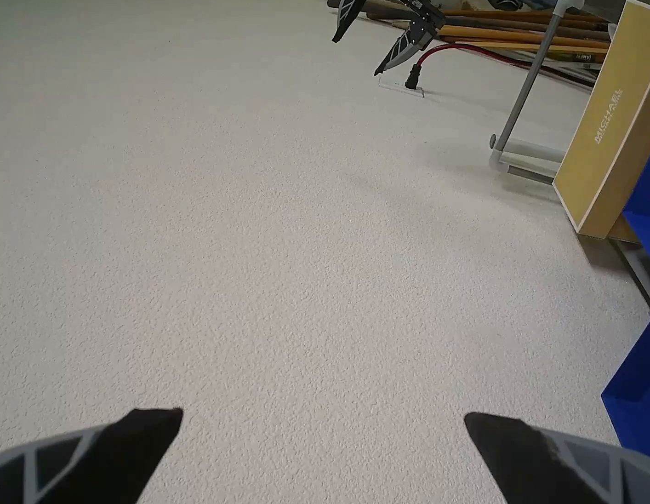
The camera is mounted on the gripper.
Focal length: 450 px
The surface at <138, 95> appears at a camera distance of 78.9 cm.
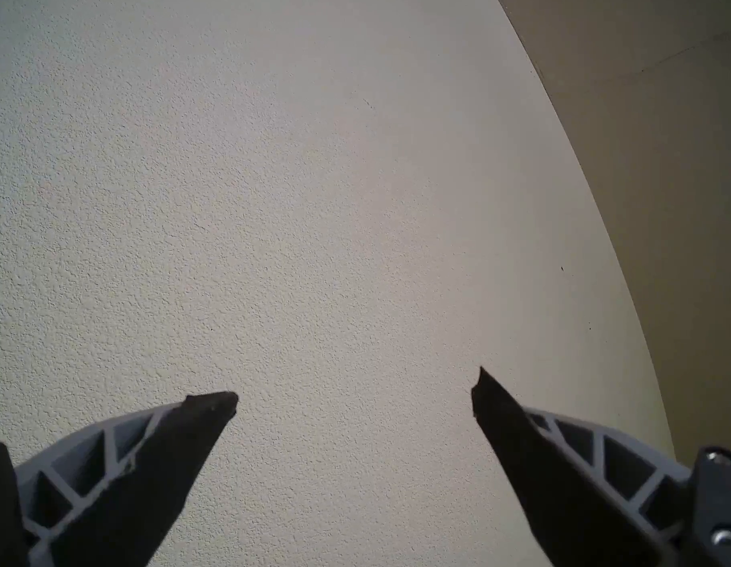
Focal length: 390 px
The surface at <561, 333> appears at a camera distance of 92.8 cm.
